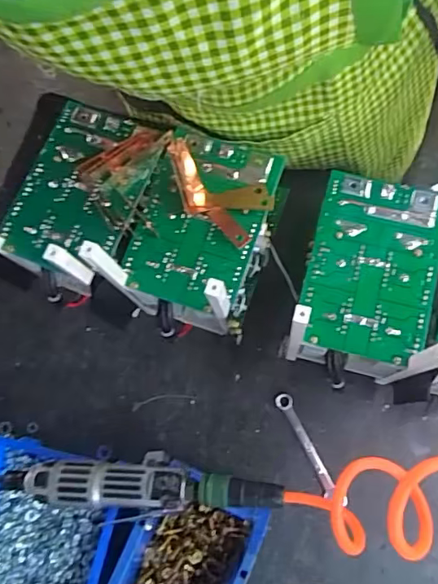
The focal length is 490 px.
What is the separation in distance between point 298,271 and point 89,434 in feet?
0.97

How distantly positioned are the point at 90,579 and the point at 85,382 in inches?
7.92

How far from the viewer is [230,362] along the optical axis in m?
0.56

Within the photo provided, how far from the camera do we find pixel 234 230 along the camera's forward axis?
45.0 centimetres

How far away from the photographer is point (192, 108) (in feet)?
1.53

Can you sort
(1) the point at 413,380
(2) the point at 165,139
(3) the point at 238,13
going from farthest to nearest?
(2) the point at 165,139 → (1) the point at 413,380 → (3) the point at 238,13

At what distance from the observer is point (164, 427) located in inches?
21.46

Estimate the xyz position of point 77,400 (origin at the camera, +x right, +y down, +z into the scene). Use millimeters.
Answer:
(-159, 123, 571)

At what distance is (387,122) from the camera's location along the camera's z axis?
1.714 feet

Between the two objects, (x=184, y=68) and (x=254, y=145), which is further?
(x=254, y=145)

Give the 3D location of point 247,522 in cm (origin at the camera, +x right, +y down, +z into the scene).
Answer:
(2.8, 22.5, 48.0)

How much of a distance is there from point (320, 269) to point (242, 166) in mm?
125

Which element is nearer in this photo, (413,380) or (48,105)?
(413,380)

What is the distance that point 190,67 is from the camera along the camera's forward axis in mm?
256

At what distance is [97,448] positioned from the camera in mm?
550

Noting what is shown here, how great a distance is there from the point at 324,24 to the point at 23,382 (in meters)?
0.49

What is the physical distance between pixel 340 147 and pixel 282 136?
0.07m

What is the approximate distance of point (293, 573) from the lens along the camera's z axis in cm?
49.9

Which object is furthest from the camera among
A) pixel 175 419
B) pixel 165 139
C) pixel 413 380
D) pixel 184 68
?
pixel 175 419

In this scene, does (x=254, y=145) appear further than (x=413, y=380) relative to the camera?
Yes

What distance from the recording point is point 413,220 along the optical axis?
0.44 meters

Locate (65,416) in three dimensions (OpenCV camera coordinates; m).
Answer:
(-0.171, 0.140, 0.567)
